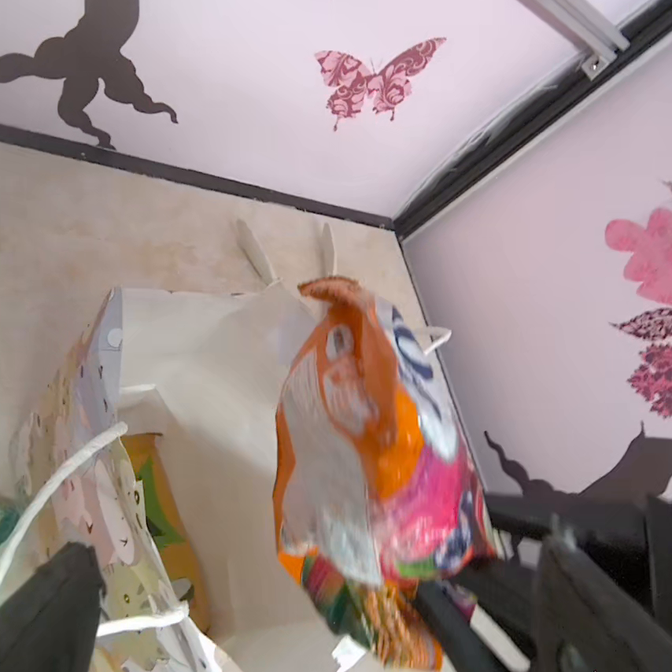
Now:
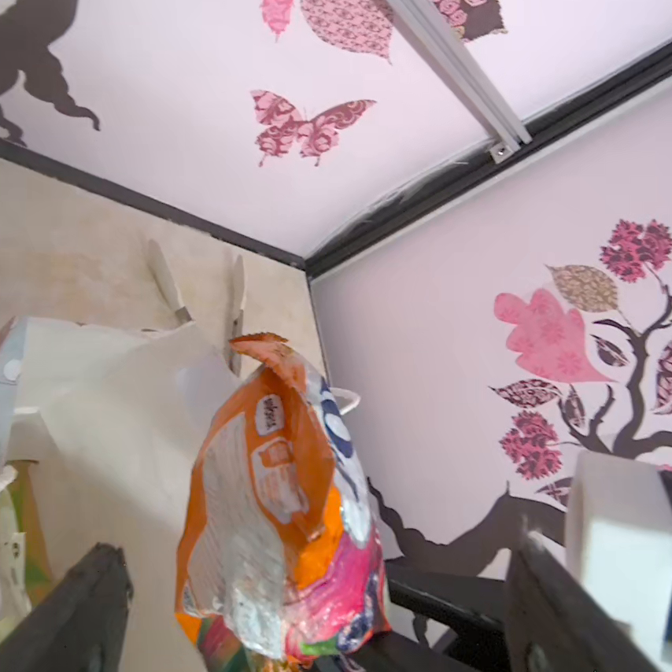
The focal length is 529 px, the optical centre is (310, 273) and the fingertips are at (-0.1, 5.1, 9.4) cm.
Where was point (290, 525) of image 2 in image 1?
[364, 435]
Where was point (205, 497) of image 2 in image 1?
[290, 435]
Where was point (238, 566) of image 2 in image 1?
[323, 491]
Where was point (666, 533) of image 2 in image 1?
out of view
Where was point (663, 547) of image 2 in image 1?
out of view
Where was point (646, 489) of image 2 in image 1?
out of view
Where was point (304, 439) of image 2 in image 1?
[370, 355]
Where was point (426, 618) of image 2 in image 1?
[521, 536]
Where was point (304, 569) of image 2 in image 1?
[384, 478]
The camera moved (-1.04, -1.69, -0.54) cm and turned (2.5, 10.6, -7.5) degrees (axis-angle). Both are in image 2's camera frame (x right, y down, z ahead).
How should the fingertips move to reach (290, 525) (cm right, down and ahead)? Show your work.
In image 1: (364, 435)
Lens distortion: small, but non-square pixels can throw off triangulation
Estimated depth ≈ 13.5 cm
Right of the camera ≈ -0.5 cm
Down from the camera ≈ 6.0 cm
Offset = (right, down, depth) - fingertips = (-0.5, 6.0, 13.5) - (-0.1, 5.1, 9.4) = (-0.4, 0.9, 4.1) cm
Between the fingers? no
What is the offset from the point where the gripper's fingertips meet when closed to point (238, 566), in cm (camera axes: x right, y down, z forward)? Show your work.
In image 1: (323, 491)
Lens distortion: small
Corrected for the turn = (323, 491) rotated by (-2.5, -10.6, 7.5) degrees = (192, 516)
Parallax in y = 516 - 566 = -50 px
Pixels from centre = 516 - 273 = 243 px
Depth = (focal length * move down - pixels from centre * move ahead) / parallax = (529 * (-1.69) - 243 * (-0.54)) / (-50) = (-894.01 - (-131.22)) / (-50) = -762.79 / (-50) = 15.3 cm
Right of the camera ≈ -2.1 cm
Down from the camera ≈ 8.0 cm
Offset = (right, down, depth) - fingertips = (-2.1, 8.0, 15.3) - (-0.1, 5.1, 9.4) = (-2.0, 2.9, 5.9) cm
Between the fingers? no
